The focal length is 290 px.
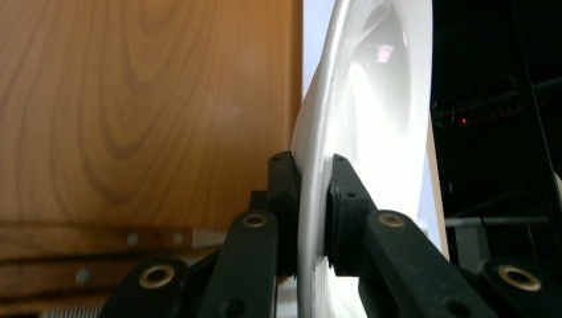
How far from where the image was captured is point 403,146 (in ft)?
0.62

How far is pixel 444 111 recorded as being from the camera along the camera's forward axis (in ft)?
5.50

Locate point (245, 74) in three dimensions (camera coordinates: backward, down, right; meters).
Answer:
(-0.257, -0.075, -0.031)

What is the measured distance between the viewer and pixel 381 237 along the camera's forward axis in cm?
6.5

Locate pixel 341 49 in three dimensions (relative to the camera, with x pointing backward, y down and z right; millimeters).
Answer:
(-76, -29, 16)

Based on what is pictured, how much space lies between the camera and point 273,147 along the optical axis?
0.856ft

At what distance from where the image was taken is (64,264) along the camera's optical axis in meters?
0.15

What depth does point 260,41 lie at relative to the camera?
0.28 meters

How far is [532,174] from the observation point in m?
1.51

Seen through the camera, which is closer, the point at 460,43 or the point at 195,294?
the point at 195,294

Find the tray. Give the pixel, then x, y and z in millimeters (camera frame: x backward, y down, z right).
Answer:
(146, 100), at (-193, -39, -90)

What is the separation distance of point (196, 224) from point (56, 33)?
142 millimetres

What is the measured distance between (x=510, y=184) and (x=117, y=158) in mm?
1950

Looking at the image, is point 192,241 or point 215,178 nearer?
point 192,241

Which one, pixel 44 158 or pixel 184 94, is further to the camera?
pixel 184 94

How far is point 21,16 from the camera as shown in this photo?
15.8 cm

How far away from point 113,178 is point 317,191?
0.14 m

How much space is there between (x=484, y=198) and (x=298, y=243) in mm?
1965
